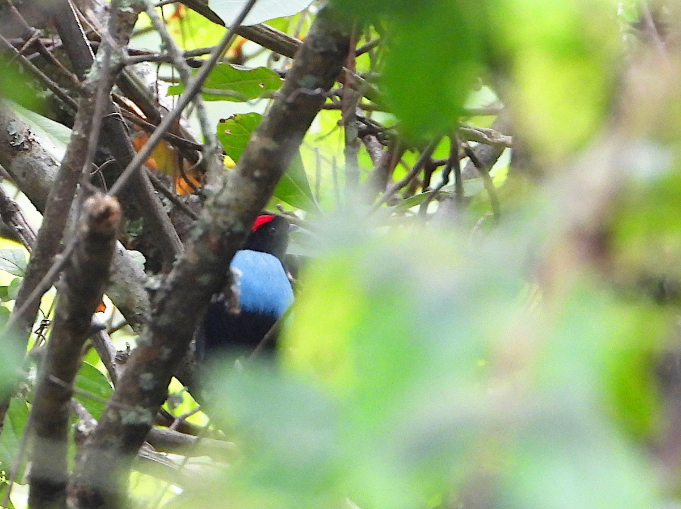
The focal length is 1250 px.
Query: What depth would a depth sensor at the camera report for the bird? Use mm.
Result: about 791 millimeters
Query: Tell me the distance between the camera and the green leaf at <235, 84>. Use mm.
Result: about 681 millimeters
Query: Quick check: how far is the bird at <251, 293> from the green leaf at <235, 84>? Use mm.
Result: about 161 millimeters
